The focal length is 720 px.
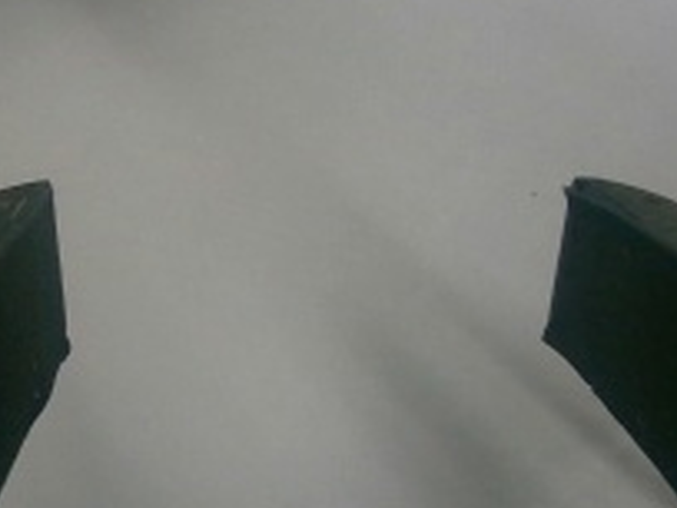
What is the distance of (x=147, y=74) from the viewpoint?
0.220 meters

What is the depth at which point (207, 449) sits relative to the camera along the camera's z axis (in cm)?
16.1

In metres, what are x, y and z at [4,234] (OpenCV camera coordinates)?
(-0.040, -0.002, 0.082)

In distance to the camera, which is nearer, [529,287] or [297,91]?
[529,287]

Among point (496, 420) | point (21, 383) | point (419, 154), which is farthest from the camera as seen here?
point (419, 154)

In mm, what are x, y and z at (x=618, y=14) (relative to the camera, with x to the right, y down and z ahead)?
(73, -63, 199)

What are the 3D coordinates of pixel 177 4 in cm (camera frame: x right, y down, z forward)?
(-5.3, -8.2, 23.2)

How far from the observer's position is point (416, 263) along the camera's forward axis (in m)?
0.174

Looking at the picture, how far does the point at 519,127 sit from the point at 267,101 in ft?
0.228

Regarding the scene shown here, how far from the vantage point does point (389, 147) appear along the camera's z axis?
0.191 metres

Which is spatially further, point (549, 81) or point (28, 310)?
point (549, 81)

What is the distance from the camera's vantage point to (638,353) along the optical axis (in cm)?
9.1

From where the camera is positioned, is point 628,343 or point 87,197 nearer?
point 628,343

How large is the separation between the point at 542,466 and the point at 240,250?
86mm

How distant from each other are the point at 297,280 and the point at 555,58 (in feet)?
0.296

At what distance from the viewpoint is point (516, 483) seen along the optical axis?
5.82 inches

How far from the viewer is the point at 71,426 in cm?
16.8

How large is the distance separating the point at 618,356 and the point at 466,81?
0.385 feet

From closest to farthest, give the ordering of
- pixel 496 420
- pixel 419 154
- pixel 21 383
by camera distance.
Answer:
pixel 21 383 → pixel 496 420 → pixel 419 154

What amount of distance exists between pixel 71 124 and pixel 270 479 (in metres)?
0.127

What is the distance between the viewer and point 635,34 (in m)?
0.194

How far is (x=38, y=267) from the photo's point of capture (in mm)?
90
